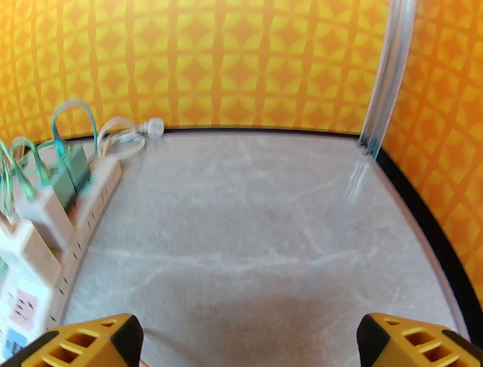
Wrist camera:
> To centre the white plug block at pixel (37,214) in view, should the wrist camera pan right or left?
left
> Does the white plug block at pixel (37,214) miss out on being the more distant of it and the socket strip at pixel (90,198) from the lens?
yes
> Pulling the white plug block at pixel (37,214) toward the side edge of the photo it's farthest from: left or right?
right
